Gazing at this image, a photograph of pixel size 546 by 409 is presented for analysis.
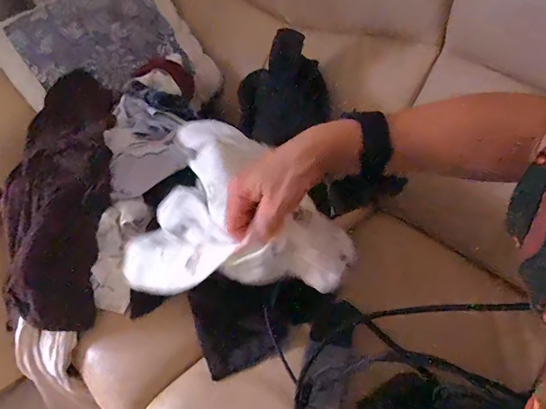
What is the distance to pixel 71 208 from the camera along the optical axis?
0.59 m

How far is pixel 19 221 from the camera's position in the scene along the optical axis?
572 millimetres

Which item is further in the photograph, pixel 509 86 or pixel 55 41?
pixel 55 41

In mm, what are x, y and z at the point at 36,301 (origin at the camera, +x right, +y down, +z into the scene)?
(-342, 140, 548)

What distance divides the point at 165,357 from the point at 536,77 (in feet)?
2.13

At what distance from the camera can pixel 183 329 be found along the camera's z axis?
548 millimetres

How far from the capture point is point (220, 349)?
0.52m

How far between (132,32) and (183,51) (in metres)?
0.12

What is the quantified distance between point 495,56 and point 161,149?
1.739 feet

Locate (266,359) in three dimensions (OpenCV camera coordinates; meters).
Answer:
(-0.009, 0.208, 0.506)

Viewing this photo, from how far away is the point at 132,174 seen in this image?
24.46 inches

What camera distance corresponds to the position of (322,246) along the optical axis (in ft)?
1.28

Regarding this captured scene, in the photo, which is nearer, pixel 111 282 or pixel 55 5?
pixel 111 282

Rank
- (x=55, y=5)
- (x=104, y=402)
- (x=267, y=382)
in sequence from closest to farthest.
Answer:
(x=267, y=382)
(x=104, y=402)
(x=55, y=5)

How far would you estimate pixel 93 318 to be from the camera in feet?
1.90

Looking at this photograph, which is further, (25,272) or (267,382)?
(25,272)

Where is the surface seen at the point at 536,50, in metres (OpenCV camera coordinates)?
(0.335, -0.197, 0.482)

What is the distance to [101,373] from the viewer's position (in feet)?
1.79

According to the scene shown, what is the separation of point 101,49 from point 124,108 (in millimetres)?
191

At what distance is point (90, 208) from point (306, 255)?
0.39 metres

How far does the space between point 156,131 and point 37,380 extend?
0.47m

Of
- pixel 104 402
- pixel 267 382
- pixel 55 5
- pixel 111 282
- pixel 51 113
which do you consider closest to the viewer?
pixel 267 382

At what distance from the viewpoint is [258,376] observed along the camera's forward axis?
1.622 feet
